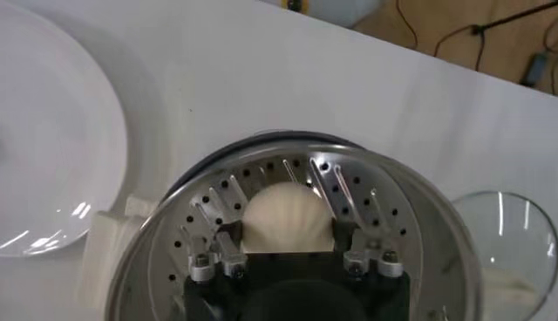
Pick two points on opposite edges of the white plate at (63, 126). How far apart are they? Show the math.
Physical span ≈ 27.6 cm
Opposite edges: (63, 31), (63, 246)
Apparent span = 246 - 31 = 215 px
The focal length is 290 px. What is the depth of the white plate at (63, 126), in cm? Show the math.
Depth = focal length * physical span / apparent span = 290 * 27.6 / 215 = 37.2 cm
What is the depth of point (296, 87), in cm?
40.0
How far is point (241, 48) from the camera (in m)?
0.38
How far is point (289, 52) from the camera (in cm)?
38.8
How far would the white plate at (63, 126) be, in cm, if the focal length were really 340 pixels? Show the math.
Depth = focal length * physical span / apparent span = 340 * 27.6 / 215 = 43.6 cm
